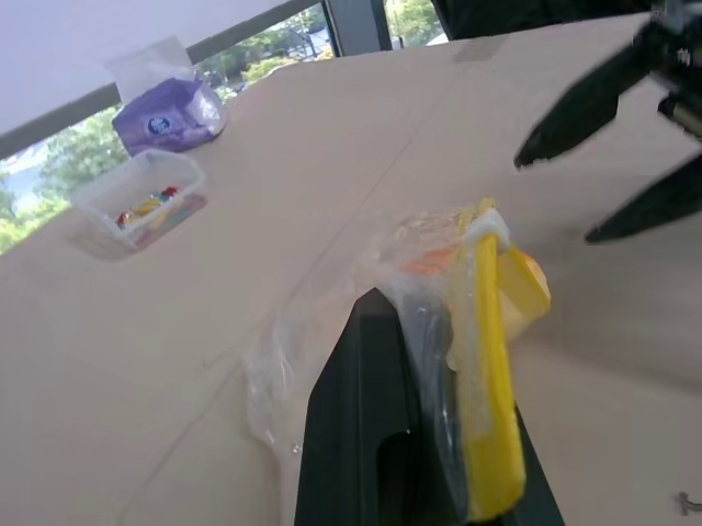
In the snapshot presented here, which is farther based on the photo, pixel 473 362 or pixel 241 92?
pixel 241 92

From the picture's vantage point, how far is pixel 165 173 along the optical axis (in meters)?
0.44

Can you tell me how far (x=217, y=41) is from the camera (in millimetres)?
812

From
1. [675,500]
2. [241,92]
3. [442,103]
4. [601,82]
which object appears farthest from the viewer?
[241,92]

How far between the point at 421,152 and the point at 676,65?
211 millimetres

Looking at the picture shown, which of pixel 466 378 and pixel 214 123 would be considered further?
pixel 214 123

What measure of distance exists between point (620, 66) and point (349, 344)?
0.18 metres

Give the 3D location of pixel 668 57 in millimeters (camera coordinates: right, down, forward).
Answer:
(122, -82, 166)

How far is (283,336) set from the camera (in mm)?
225

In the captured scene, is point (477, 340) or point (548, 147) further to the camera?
point (548, 147)

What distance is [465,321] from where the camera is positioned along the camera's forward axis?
0.213 feet

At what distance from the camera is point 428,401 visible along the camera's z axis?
0.206 ft

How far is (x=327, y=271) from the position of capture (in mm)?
275

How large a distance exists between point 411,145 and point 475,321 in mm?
338

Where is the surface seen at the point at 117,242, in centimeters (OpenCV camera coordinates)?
(-21.8, -2.2, 39.2)

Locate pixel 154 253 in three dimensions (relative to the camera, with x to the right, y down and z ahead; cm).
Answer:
(-16.9, -1.0, 36.1)

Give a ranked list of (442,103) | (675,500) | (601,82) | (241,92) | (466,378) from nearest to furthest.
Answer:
(466,378)
(675,500)
(601,82)
(442,103)
(241,92)

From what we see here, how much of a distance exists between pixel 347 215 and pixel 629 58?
0.19 metres

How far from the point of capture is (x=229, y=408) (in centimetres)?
21.1

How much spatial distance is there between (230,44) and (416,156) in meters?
0.66

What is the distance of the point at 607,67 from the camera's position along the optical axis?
18.2 centimetres

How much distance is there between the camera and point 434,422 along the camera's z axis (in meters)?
0.06

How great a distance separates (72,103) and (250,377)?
616 mm
